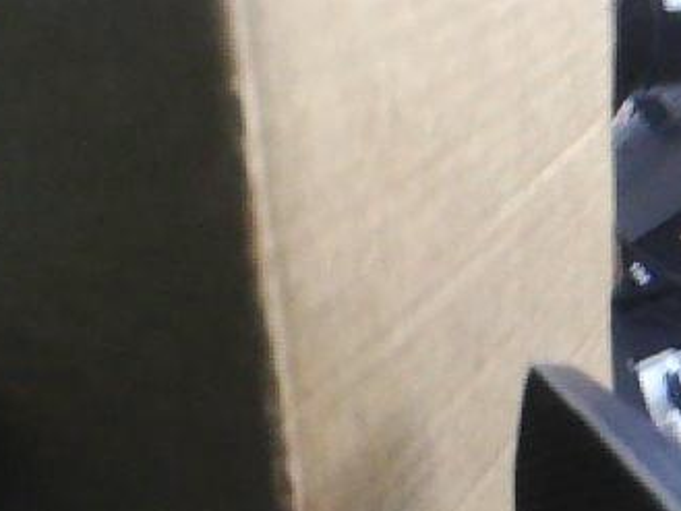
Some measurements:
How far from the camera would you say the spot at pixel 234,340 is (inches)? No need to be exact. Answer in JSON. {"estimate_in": 4}
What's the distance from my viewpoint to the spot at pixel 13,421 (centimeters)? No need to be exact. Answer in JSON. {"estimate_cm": 12}
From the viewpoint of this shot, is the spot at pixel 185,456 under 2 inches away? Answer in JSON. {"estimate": false}
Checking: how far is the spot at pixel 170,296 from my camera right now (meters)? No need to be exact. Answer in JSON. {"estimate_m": 0.10}
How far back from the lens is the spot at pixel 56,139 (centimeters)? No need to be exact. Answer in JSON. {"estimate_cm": 10}
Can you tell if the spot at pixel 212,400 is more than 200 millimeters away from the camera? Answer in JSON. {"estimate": false}
